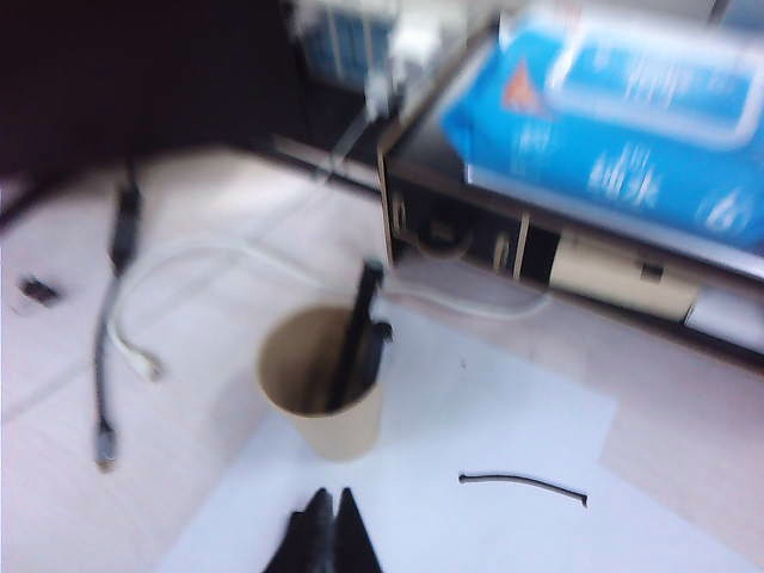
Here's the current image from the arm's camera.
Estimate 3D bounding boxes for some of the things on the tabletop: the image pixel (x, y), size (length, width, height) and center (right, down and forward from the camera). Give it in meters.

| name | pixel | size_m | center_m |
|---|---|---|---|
| small black plastic part | [30, 287] | [0.025, 0.013, 0.025] | [-0.285, 0.007, 0.458] |

